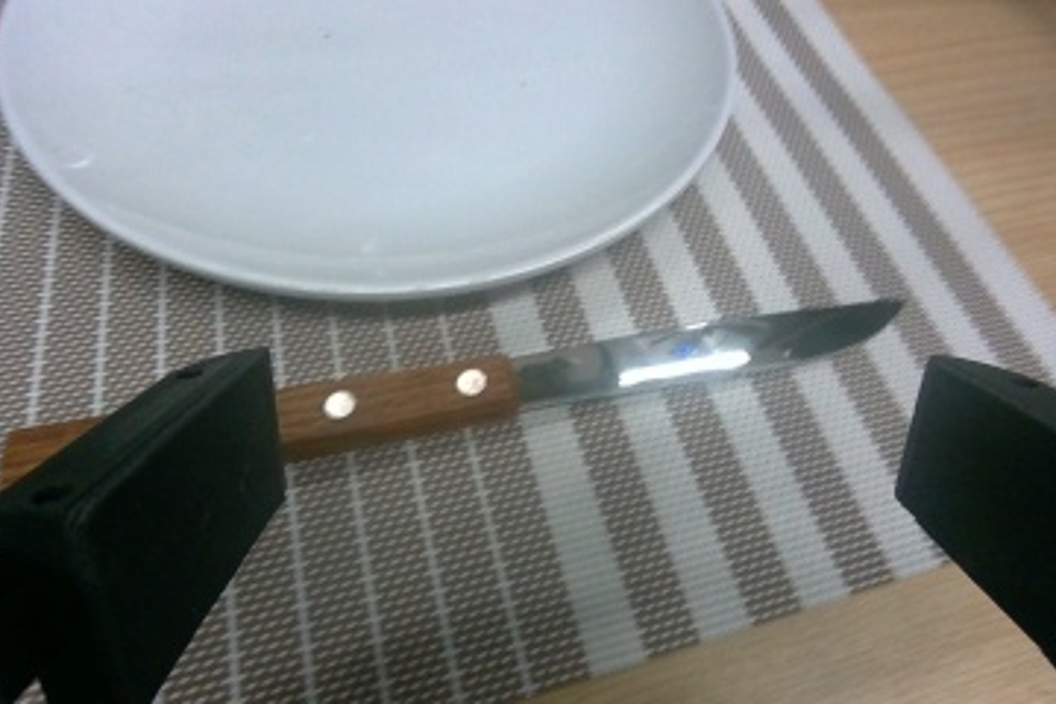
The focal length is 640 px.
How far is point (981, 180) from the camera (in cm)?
19.6
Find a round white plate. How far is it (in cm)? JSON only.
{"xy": [327, 148], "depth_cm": 17.3}
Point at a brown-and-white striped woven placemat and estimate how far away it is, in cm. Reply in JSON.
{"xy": [491, 561], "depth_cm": 12.7}
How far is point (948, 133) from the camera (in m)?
0.21
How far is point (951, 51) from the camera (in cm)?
22.8
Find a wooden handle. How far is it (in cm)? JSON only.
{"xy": [359, 412], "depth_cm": 12.8}
